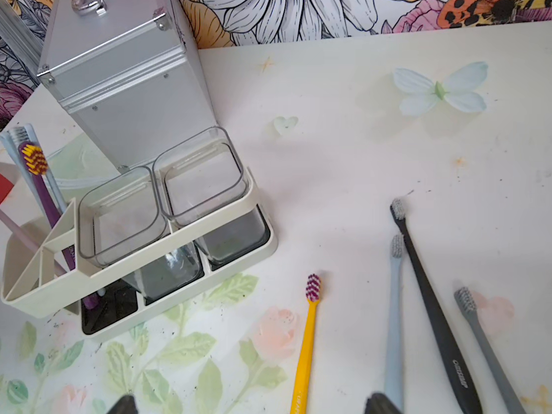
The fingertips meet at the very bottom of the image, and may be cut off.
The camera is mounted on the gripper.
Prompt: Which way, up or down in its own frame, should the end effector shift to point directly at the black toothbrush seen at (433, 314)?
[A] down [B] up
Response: A

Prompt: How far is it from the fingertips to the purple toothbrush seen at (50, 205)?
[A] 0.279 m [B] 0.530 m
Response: A

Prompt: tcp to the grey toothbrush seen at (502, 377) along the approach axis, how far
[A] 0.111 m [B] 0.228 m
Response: A

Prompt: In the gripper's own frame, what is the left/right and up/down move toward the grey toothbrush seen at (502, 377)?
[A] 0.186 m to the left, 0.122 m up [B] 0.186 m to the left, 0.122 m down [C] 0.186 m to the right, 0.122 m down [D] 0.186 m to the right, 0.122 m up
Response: C

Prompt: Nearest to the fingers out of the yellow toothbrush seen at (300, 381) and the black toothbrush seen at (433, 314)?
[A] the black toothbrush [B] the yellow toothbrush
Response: B

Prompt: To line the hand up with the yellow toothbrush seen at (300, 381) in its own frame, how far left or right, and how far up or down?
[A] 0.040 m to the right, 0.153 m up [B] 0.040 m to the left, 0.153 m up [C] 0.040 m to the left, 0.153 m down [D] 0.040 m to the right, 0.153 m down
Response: D

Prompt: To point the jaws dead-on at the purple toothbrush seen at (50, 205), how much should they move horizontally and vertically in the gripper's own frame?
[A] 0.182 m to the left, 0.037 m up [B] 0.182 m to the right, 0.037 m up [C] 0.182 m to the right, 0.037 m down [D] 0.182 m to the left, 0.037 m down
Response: D

